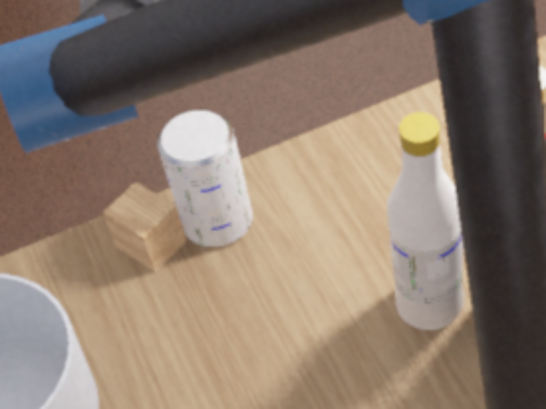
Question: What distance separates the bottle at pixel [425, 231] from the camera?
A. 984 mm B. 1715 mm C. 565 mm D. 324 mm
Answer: A.

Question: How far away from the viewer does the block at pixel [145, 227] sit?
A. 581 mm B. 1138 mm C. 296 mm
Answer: B.

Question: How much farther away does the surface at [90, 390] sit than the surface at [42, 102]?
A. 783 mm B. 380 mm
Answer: B.

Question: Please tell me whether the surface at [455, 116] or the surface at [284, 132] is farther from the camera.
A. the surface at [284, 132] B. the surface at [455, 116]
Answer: A.

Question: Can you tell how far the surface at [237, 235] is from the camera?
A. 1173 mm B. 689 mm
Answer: A.

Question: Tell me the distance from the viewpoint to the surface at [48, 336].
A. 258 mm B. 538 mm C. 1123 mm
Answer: C.

